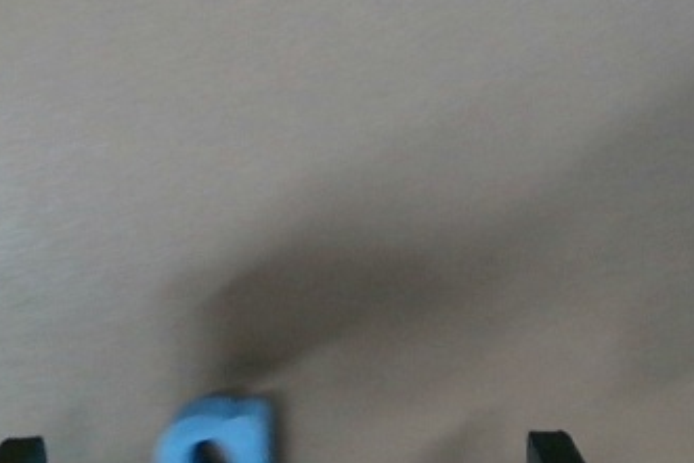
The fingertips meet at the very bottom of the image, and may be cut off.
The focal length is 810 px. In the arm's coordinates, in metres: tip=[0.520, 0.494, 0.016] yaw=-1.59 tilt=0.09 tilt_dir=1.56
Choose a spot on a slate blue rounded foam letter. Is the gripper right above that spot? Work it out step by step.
Slate blue rounded foam letter: pixel (214, 455)
Going straight down, the gripper lands at: (301, 403)
Gap right in the image: about -0.020 m
Gap up in the image: about -0.012 m
Image right, in the arm's axes = (cos(yaw), sin(yaw)) = (cos(-1.59), sin(-1.59)) = (-0.019, -1.000)
Image up, in the arm's axes = (-sin(yaw), cos(yaw)) = (1.000, -0.019)
Move = gap right * image right + gap up * image up = -0.020 * (-0.019, -1.000) + (-0.012) * (1.000, -0.019) = (-0.012, 0.020) m
New position = tip + move = (0.520, 0.494) + (-0.012, 0.020) = (0.508, 0.514) m
Distance to move = sqrt((-0.012)^2 + 0.020^2) = 0.023 m
Lined up (within 0.02 m)? 0.023 >= 0.02, so no
